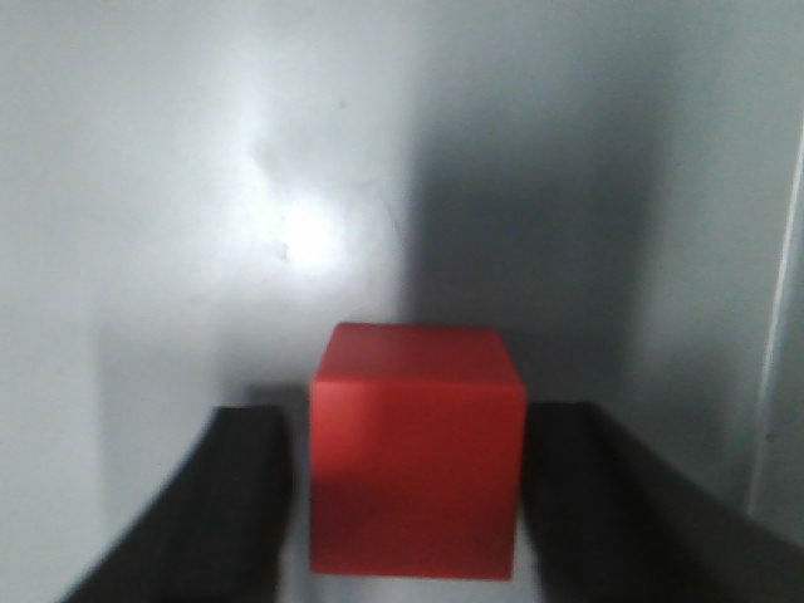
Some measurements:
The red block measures 3.6 centimeters across.
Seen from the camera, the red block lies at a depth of 10.9 centimeters.
